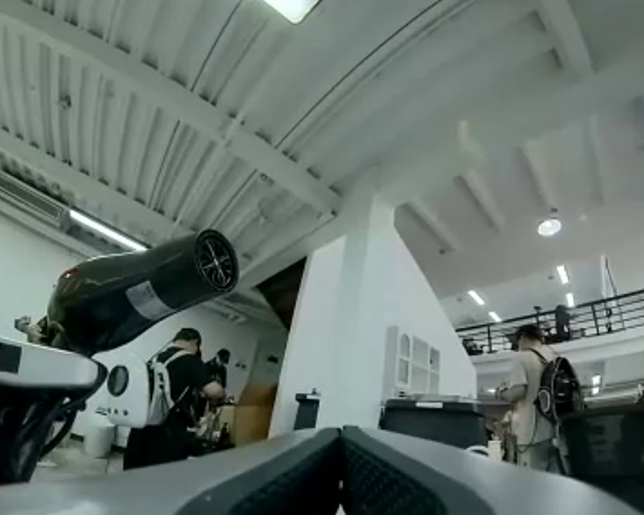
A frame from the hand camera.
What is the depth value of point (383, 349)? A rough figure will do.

143 centimetres

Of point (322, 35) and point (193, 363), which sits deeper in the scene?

point (193, 363)

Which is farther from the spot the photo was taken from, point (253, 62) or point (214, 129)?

point (214, 129)

